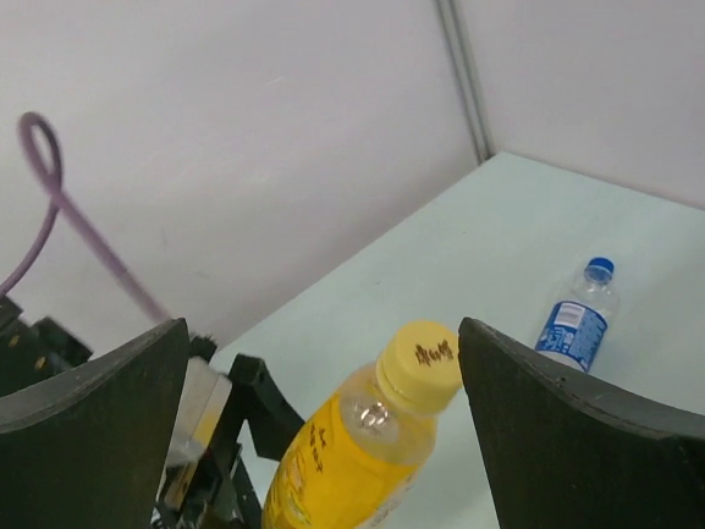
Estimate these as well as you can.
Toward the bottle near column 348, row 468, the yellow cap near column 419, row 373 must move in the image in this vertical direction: down.
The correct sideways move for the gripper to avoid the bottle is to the left.
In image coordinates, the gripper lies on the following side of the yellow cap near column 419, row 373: left.
